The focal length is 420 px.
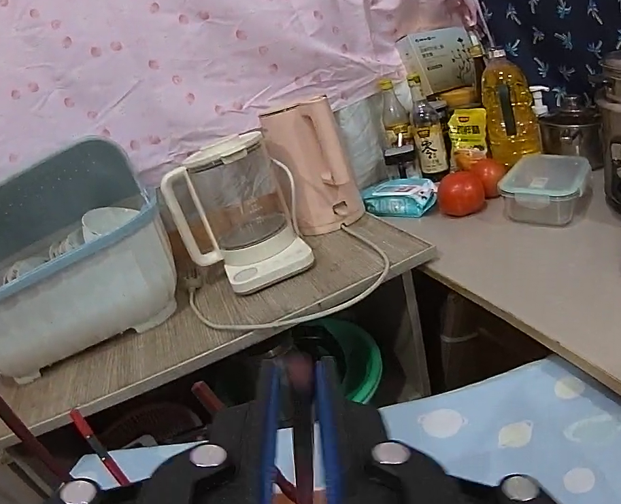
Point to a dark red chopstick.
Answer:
[304, 493]

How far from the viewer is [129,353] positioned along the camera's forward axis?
59.4 cm

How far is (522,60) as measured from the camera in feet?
3.12

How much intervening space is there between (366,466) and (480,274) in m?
0.55

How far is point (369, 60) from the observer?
947 millimetres

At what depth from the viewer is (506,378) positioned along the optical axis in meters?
0.43

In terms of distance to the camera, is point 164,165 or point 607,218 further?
point 164,165

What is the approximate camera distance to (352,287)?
1.939 feet

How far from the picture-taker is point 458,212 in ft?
2.44

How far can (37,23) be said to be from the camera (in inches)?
24.14

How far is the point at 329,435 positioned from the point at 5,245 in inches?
34.16

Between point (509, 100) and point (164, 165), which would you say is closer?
point (509, 100)

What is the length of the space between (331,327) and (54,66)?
2.489ft

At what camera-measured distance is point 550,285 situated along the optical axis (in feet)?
1.62

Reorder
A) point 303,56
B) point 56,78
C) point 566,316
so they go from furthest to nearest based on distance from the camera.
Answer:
1. point 303,56
2. point 56,78
3. point 566,316

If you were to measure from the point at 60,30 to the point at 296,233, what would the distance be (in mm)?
629

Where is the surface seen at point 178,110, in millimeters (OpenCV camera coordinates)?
(-264, -289, 792)

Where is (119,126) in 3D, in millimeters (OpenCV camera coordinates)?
(-378, -254, 754)
